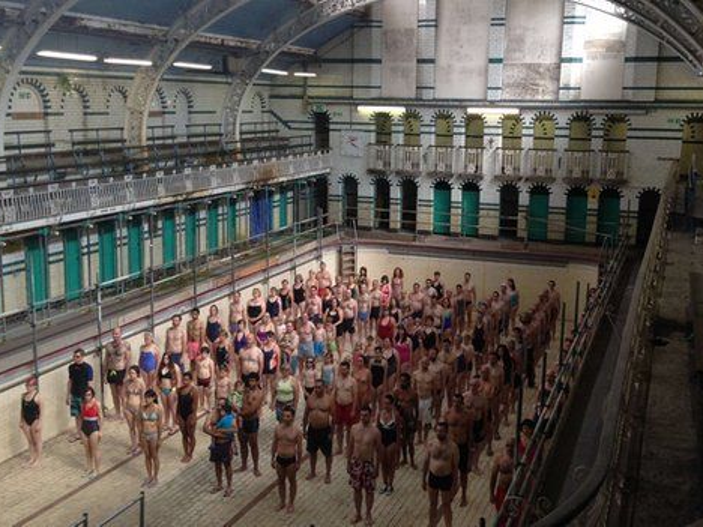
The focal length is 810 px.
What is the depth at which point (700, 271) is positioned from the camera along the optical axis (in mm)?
12280

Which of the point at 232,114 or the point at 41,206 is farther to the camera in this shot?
the point at 232,114

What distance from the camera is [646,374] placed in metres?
6.26

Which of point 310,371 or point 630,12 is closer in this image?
point 310,371

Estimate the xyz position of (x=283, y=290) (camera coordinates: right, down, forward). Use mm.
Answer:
(-1835, 728, 21871)

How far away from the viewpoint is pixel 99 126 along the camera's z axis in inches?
975

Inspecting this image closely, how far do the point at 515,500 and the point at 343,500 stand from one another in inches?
315

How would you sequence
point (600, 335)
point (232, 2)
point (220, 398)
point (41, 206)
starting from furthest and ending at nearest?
point (232, 2) > point (41, 206) > point (220, 398) > point (600, 335)

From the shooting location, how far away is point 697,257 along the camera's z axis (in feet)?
45.1

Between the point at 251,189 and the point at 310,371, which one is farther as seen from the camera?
the point at 251,189

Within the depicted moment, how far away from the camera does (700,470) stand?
4.64 m

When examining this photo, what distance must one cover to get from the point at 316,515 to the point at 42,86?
15507 mm

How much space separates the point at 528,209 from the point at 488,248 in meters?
3.52

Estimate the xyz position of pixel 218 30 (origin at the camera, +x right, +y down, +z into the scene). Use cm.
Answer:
(-439, -770, 2694)

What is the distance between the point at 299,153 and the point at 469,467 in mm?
19271

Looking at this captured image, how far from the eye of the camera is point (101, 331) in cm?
1684

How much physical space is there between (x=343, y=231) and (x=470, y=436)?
60.1ft

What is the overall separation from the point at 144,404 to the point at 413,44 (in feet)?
72.5

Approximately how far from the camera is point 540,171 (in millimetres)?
30015

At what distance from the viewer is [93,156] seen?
74.1ft

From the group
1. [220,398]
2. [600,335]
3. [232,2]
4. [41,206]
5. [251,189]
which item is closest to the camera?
[600,335]

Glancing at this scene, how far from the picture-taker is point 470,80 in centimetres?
3071

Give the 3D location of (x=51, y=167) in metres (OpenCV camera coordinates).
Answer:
(-6.89, -2.21, 18.88)
